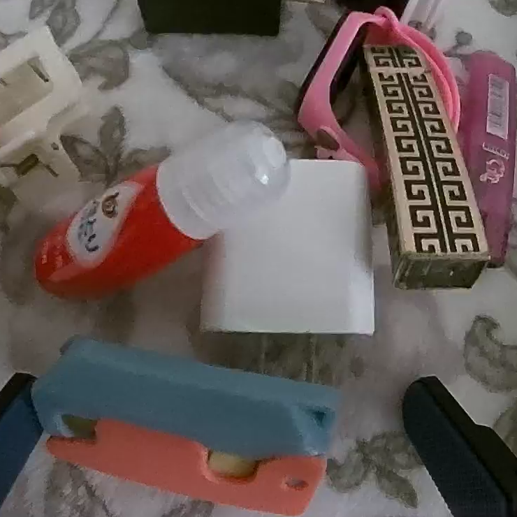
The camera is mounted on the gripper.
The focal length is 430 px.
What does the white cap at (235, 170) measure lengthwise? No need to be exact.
3 cm

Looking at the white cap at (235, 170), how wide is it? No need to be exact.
2 cm

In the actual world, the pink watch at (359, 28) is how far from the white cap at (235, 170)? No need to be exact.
8 cm

